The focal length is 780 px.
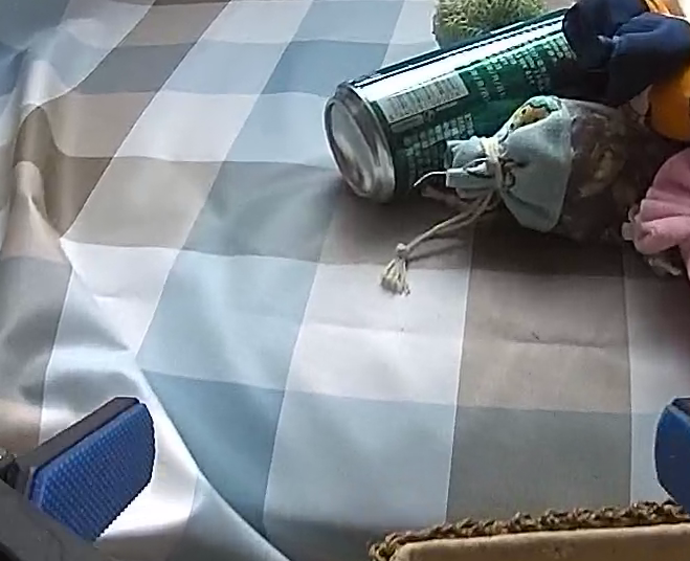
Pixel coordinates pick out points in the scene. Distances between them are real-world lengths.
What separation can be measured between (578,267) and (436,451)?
3.88 inches

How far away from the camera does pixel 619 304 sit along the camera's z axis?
291mm

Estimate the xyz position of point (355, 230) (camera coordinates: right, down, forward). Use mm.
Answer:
(4, -21, 337)

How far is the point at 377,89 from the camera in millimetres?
320

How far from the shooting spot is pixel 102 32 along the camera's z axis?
51.1 centimetres

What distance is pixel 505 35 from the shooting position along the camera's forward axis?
13.60 inches

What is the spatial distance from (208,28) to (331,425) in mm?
318

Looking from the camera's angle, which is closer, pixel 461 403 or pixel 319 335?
pixel 461 403

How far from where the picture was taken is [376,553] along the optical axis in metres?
0.229

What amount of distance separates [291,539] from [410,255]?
0.126 meters

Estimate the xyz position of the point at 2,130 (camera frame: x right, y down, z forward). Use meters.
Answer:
(-0.204, -0.085, 0.426)

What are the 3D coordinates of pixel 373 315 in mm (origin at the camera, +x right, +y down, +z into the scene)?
(11, 14, 303)

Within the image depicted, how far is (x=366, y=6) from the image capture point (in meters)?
0.493

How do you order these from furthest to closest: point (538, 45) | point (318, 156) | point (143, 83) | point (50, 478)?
point (143, 83), point (318, 156), point (538, 45), point (50, 478)

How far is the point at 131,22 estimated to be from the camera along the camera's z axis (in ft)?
1.709

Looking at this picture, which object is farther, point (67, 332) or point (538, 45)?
point (538, 45)

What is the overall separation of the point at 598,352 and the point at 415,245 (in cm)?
9.0

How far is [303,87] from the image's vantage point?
1.383 feet

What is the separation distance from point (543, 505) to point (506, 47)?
0.661 feet

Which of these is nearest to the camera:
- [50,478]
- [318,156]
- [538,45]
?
[50,478]

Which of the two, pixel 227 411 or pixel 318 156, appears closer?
pixel 227 411

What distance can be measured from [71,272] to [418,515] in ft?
0.529

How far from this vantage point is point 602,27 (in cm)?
30.1
